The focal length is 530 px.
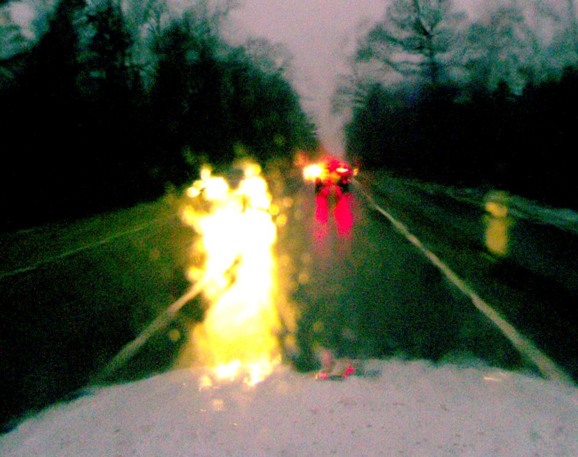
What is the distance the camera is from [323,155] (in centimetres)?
2583

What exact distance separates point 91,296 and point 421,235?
692cm

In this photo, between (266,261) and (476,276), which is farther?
(266,261)

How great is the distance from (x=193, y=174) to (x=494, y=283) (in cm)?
4353

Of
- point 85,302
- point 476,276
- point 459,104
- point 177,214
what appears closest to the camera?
point 85,302

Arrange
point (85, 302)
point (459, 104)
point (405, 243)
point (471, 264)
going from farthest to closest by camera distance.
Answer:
point (459, 104) > point (405, 243) > point (471, 264) > point (85, 302)

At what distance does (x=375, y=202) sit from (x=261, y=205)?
4.86 metres

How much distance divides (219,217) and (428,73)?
185ft

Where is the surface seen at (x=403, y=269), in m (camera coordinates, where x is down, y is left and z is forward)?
(0.56, -1.63, 7.44)

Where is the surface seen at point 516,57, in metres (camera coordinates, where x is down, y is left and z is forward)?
(-7.37, -10.05, 21.92)

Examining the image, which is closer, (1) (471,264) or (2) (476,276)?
(2) (476,276)

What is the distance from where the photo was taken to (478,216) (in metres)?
8.34

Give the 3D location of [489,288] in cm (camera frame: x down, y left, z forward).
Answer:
(73, -254, 662)

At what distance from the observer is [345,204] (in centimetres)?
2597

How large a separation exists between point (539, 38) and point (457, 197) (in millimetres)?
16617

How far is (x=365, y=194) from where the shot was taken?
25.1 meters

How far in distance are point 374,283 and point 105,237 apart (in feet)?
24.0

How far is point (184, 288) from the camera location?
671 cm

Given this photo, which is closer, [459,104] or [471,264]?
[471,264]

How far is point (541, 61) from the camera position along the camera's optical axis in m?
23.6

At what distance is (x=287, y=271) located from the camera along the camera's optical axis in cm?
781

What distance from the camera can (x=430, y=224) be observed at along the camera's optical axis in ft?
41.6

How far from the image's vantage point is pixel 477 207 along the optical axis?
27.5ft
